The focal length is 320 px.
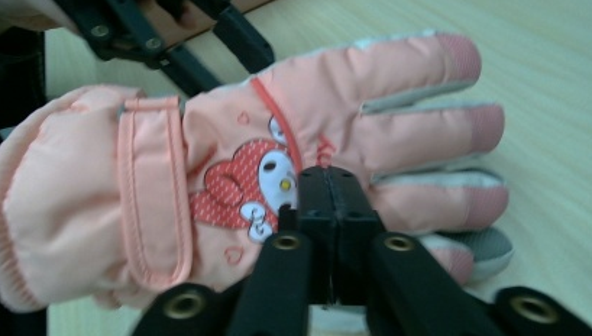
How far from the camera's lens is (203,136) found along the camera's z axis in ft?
0.397

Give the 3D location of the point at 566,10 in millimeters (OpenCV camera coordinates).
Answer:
(215, -125, 252)

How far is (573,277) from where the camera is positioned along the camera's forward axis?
0.500 ft

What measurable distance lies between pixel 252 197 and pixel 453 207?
7.5 cm

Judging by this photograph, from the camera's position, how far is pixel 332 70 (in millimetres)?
127

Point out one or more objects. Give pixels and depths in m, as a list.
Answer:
- glove (204, 139): 0.121 m

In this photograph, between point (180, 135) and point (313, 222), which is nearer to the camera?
point (313, 222)

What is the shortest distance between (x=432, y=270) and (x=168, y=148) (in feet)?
0.305

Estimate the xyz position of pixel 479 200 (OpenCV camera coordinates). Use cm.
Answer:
(6.8, 1.2, 11.6)

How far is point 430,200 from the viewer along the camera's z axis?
0.117m

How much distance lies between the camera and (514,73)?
0.230m

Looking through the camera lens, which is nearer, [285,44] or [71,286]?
[71,286]

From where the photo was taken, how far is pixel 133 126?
115 millimetres

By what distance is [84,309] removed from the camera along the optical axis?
19.1 centimetres

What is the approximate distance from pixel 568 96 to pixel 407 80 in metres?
0.164

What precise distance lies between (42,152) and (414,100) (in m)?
0.142

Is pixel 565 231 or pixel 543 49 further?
pixel 543 49

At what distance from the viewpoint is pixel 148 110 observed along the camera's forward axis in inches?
4.73
